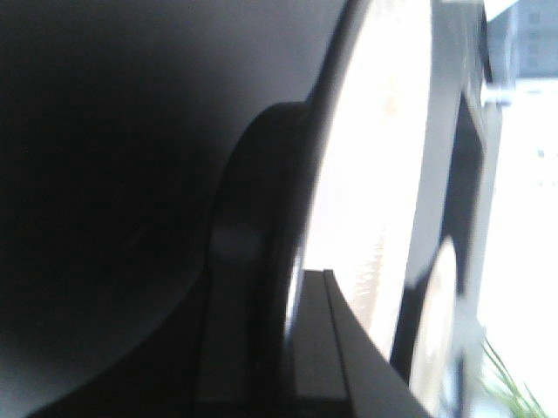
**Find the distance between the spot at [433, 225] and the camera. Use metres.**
~0.642 m

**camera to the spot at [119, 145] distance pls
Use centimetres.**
~16.0 cm

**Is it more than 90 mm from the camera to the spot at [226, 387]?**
no

